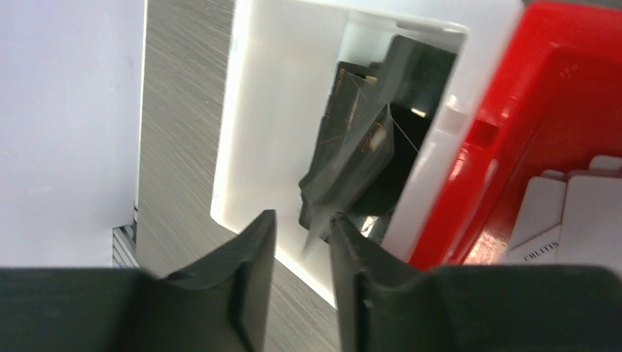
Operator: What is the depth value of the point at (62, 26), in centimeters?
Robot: 39.2 cm
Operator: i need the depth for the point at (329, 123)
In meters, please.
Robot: 0.200 m
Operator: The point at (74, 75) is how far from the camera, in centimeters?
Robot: 42.7 cm
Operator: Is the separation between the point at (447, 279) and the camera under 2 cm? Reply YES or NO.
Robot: NO
